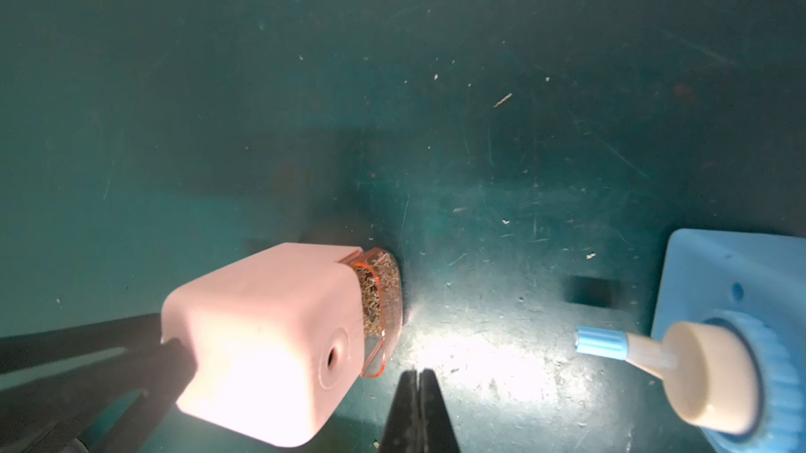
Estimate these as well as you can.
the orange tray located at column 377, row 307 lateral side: left
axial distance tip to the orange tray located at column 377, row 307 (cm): 5
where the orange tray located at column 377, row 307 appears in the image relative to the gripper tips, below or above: above
